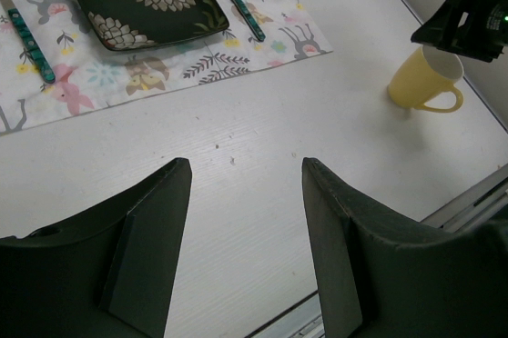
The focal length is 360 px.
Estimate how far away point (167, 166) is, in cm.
12.8
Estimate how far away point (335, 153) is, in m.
0.519
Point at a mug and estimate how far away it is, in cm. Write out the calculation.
Position in the image: (423, 81)
Edges: (395, 74), (457, 82)
Size in pixels = √((457 - 395)² + (82 - 74)²) = 63 px
Real size ≈ 9.3 cm
Depth = focal length · real size / size in pixels = 360 · 9.3 / 63 = 53.1 cm
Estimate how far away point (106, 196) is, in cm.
38.2
